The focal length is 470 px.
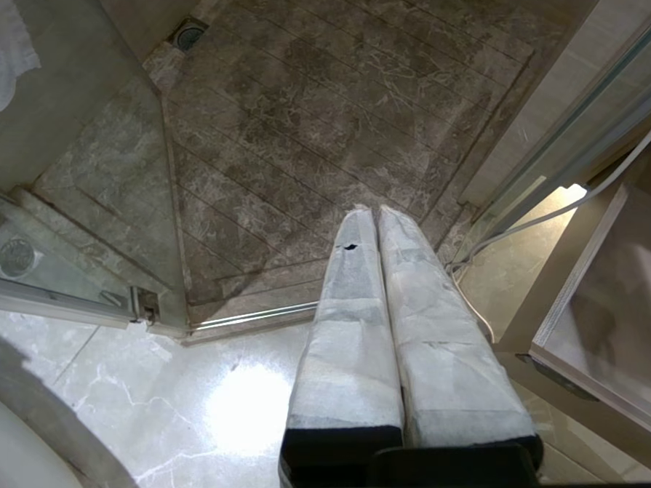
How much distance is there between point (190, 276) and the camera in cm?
69.5

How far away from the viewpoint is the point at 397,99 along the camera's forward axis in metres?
0.762

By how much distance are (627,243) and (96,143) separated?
75.8cm

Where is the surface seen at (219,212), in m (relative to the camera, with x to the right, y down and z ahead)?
(-0.161, -0.048, 0.719)

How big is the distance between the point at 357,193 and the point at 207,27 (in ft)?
1.303

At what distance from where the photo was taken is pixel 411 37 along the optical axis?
794mm

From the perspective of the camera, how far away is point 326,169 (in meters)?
0.732

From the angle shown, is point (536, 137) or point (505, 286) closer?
point (536, 137)

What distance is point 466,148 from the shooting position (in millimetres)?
736

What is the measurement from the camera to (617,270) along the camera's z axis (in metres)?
0.509

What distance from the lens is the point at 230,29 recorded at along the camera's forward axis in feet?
2.655

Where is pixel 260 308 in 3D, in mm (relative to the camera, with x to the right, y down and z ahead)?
(-94, 91, 679)

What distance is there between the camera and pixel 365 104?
0.761 meters

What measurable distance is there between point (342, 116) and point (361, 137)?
1.87 inches

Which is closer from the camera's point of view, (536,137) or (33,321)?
(536,137)

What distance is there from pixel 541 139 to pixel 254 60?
20.84 inches

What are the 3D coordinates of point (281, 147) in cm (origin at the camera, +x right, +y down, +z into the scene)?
(-7.1, -15.2, 74.5)

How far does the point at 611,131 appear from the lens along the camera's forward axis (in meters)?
0.335

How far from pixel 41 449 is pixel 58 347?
0.135 meters

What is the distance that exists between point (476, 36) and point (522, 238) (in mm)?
355

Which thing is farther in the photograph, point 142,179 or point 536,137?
point 142,179
